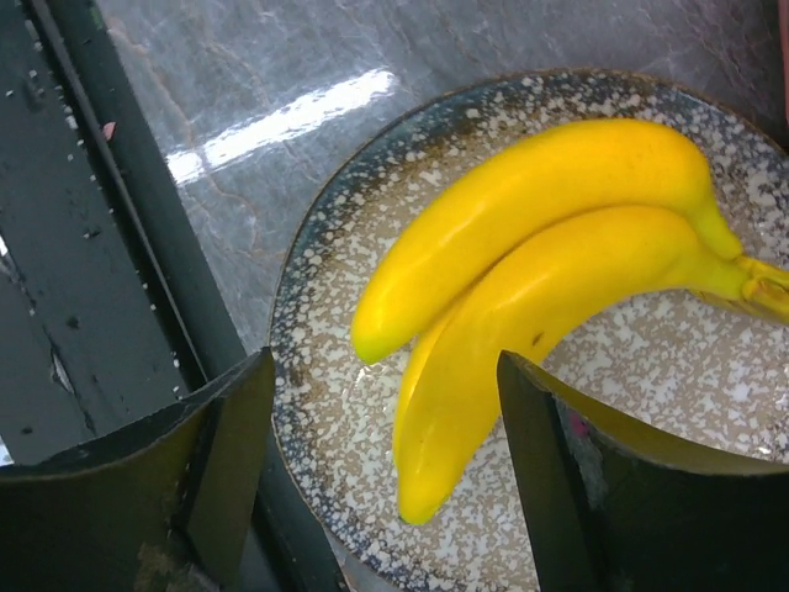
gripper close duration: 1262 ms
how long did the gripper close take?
The gripper close took 1262 ms.
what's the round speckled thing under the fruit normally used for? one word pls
Serving
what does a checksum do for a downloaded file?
It lets you check that the file wasn't corrupted or changed during the download.
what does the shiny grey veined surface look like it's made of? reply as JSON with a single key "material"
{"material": "marble or marble-look stone"}
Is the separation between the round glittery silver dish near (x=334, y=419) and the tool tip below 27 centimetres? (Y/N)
Y
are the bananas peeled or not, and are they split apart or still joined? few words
Unpeeled, still joined at the stem
